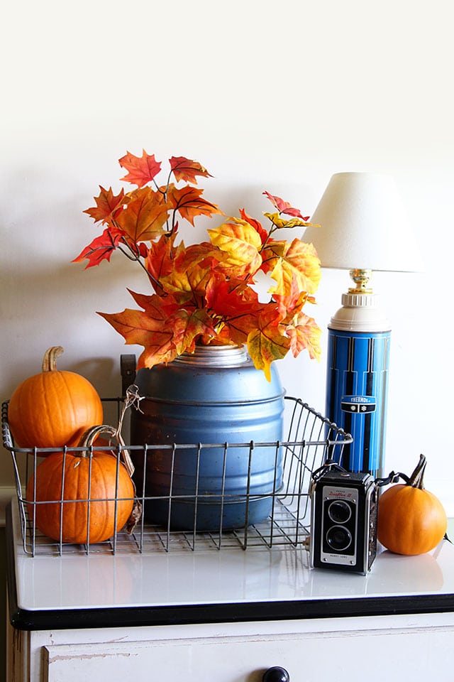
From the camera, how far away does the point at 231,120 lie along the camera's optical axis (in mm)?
1271

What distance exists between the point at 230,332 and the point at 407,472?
55cm

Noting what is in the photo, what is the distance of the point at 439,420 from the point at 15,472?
30.6 inches

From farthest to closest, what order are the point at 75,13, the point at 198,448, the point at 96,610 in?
the point at 75,13
the point at 198,448
the point at 96,610

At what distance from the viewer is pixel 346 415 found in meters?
1.20

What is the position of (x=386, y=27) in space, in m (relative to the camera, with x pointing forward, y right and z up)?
(1.30, 0.27, 0.53)

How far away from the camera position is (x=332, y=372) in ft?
3.99

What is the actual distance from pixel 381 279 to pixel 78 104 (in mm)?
587

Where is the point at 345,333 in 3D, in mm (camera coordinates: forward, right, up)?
(1193, 183, 12)

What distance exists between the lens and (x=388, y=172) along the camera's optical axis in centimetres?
132

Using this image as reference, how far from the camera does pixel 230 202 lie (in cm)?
128

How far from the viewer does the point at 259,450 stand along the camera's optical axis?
1.06 m

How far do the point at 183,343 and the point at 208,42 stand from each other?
22.2 inches

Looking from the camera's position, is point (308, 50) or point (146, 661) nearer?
point (146, 661)

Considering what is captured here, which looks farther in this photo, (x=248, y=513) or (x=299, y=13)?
(x=299, y=13)

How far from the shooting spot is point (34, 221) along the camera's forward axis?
1.24 m

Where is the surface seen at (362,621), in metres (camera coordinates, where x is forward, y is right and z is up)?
(0.90, 0.16, -0.33)

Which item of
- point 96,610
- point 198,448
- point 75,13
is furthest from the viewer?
point 75,13

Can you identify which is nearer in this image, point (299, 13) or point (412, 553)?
point (412, 553)

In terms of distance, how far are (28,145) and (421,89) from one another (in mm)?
665

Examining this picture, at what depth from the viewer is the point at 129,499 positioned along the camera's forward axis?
39.4 inches

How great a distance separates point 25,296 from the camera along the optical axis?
1.25m

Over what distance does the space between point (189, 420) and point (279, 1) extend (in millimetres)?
720
